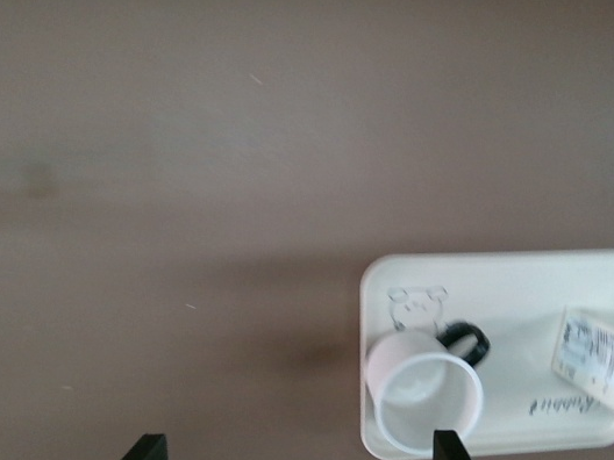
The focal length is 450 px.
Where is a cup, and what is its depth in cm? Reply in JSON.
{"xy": [425, 388], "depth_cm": 47.4}
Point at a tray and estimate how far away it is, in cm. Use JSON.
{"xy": [515, 295], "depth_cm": 46.6}
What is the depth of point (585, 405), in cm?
49.7
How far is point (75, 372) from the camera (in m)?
0.436
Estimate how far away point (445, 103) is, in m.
0.428
